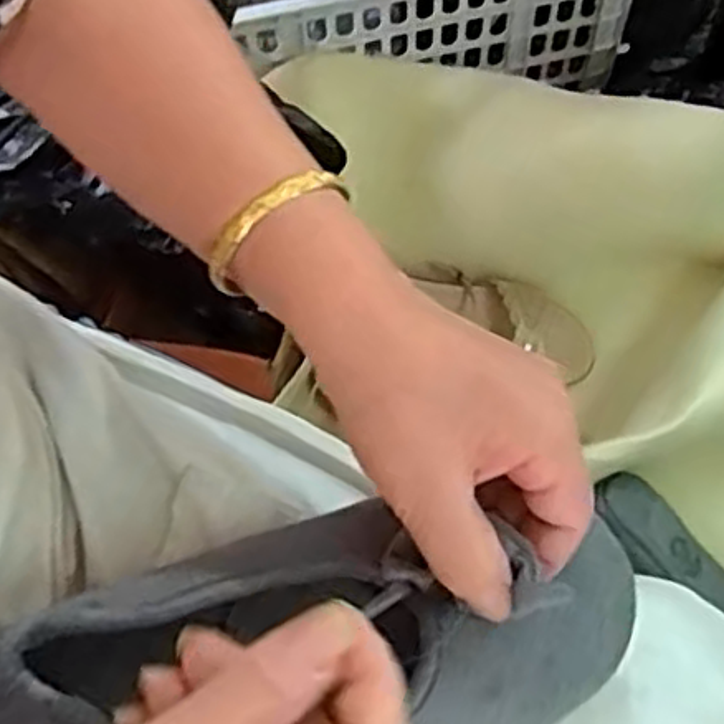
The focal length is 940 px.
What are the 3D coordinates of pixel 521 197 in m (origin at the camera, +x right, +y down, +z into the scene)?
(0.156, -0.160, 0.899)

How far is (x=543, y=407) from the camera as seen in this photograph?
31.7 centimetres

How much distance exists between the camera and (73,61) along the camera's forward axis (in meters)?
0.354

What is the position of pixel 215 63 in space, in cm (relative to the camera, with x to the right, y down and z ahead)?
(-5.4, -11.1, 34.6)

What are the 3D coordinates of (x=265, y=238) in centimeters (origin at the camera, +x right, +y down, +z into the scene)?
(-3.3, -4.4, 33.7)

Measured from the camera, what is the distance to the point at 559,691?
1.186ft

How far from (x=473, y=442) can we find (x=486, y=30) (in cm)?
66.2

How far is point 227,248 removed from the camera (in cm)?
34.9

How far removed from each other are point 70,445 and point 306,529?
0.113 metres

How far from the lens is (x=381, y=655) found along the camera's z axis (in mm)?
292

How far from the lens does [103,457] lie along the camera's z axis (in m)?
0.432

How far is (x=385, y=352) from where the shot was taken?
1.071 ft

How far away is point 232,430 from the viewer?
455mm

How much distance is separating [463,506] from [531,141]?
61.9 cm

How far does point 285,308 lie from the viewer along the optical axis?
13.44 inches
